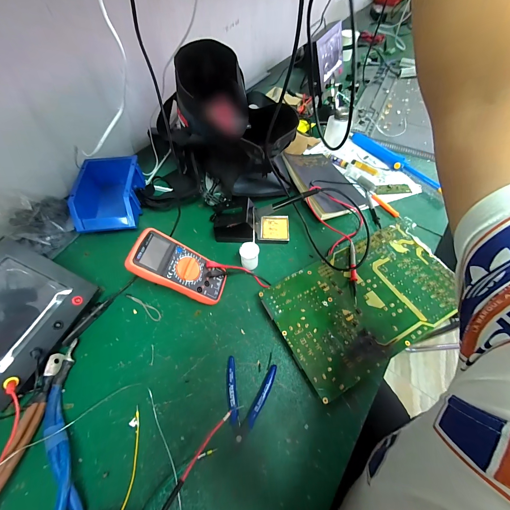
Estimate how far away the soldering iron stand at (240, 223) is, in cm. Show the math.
Endpoints: (212, 220), (287, 219)
Physical size ≈ 16.0 cm
Size in the image = √((287 - 212)² + (220 - 219)²) = 75 px
Focal length ≈ 240 px
Distance = focal length · physical size / size in the image = 240 · 16.0 / 75 = 51.2 cm
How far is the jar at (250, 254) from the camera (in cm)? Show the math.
Endpoints: (250, 241), (250, 270)
Physical size ≈ 5.7 cm
Size in the image = 270 - 241 = 29 px
Distance = focal length · physical size / size in the image = 240 · 5.7 / 29 = 47.2 cm
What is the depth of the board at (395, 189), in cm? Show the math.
Endpoints: (375, 190), (410, 189)
Physical size ≈ 8.7 cm
Size in the image = √((410 - 375)² + (190 - 189)²) = 35 px
Distance = focal length · physical size / size in the image = 240 · 8.7 / 35 = 59.7 cm
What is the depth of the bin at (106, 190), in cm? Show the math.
Endpoints: (72, 187), (145, 187)
Physical size ≈ 16.6 cm
Size in the image = 145 - 72 = 73 px
Distance = focal length · physical size / size in the image = 240 · 16.6 / 73 = 54.6 cm
